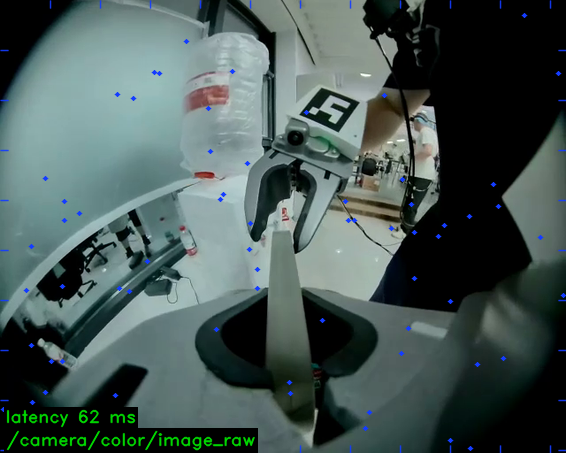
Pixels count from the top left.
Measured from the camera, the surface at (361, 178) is 2.7 metres away.
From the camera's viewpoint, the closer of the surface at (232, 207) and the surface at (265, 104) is the surface at (232, 207).
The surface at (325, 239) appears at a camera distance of 1.5 metres.
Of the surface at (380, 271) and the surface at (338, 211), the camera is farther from the surface at (338, 211).
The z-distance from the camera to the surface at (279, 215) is 0.6 metres.
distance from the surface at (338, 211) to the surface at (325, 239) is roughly 0.9 metres
